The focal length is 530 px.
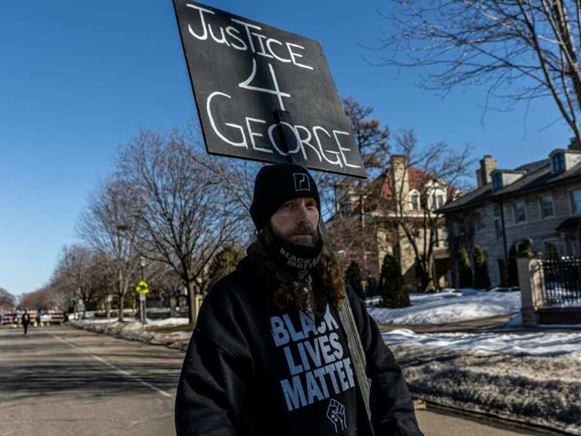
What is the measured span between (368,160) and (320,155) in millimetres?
31257

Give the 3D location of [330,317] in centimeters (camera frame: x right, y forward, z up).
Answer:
(18, 238, -44)

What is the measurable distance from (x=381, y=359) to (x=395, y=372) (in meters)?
0.09

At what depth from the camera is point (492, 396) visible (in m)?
7.23

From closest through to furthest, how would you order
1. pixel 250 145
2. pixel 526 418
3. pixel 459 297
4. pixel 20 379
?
pixel 250 145, pixel 526 418, pixel 20 379, pixel 459 297

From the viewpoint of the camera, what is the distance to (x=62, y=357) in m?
17.9

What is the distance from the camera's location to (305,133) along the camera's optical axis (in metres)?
3.75

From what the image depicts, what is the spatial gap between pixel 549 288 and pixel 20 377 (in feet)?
49.0

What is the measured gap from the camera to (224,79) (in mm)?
3429

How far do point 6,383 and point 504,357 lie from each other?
10.5 m

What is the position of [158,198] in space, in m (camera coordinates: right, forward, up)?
(-6.54, 26.32, 0.97)

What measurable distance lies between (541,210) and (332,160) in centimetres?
3795

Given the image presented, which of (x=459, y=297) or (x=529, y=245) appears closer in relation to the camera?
(x=529, y=245)

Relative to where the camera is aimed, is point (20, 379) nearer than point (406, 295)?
Yes

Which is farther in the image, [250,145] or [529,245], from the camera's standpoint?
[529,245]

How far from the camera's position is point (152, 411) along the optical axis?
26.3ft

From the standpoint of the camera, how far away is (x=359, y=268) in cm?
3624

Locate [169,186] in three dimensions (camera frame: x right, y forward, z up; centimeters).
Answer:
(-599, 2621, 154)

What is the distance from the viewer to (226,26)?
12.0ft

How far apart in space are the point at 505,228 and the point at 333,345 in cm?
4146

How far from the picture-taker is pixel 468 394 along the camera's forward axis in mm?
7565

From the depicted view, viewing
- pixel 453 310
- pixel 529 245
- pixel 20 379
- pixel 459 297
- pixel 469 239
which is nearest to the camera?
pixel 20 379

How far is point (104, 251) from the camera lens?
39.7m
